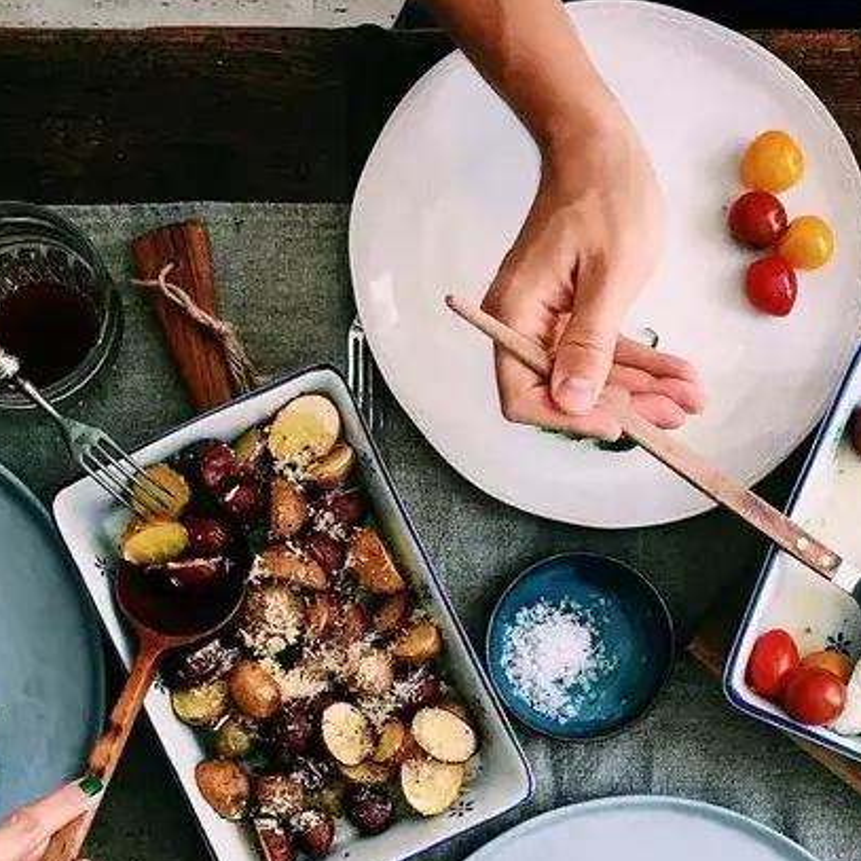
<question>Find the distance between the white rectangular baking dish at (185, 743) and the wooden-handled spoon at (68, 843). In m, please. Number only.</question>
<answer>0.075</answer>
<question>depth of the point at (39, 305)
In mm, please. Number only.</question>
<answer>1031</answer>
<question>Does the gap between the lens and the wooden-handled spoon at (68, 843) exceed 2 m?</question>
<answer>Nope.</answer>
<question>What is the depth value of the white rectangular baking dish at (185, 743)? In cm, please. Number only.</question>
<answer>101.4</answer>
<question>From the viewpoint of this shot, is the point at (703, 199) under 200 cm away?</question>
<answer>Yep.</answer>
